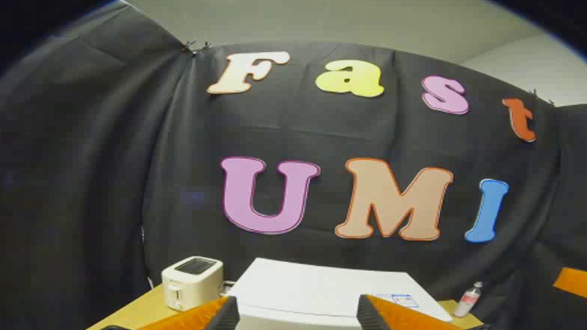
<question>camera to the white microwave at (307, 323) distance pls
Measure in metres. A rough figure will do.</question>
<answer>The camera is 0.28 metres from the white microwave at (307, 323).</answer>
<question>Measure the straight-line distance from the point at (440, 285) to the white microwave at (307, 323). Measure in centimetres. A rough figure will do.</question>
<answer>Estimated: 60 centimetres.</answer>
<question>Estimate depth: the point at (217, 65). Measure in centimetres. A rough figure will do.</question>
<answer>Roughly 85 centimetres from the viewpoint.</answer>
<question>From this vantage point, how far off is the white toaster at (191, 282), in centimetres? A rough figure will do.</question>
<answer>I'd estimate 49 centimetres.</answer>
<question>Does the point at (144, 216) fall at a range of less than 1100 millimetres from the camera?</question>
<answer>Yes.</answer>
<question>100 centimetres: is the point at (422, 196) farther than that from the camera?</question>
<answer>No.</answer>
